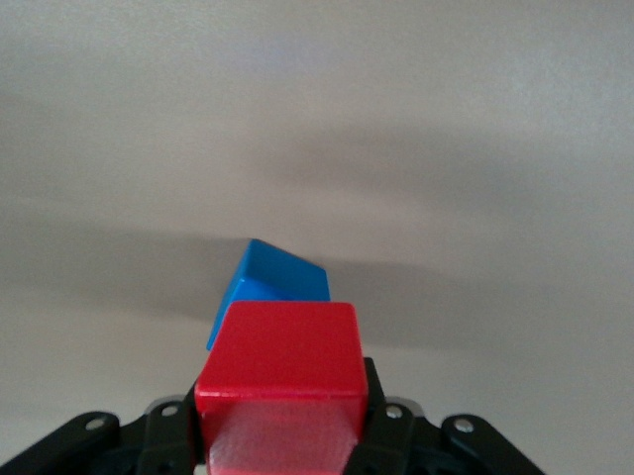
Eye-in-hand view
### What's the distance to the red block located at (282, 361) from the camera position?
about 120 mm

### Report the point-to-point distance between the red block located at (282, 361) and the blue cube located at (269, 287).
about 71 mm

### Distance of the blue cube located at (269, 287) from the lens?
about 188 mm

